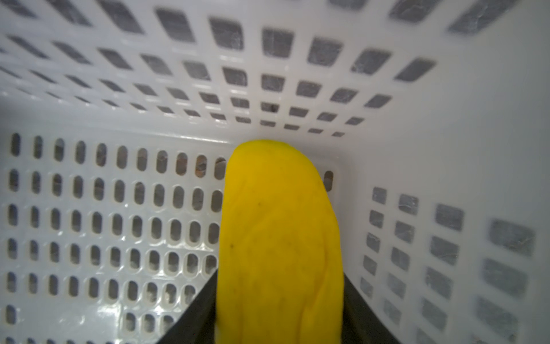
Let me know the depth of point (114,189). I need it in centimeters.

It's roughly 9.7 cm from the lens.

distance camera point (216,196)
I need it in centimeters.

Approximately 10.3 cm.

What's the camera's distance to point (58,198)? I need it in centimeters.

Depth: 9.5 cm.

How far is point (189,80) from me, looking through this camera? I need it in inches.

I'd say 2.4 in.

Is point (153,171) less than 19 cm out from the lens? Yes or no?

Yes.

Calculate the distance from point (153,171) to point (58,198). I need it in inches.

Around 1.9 in, point to point.

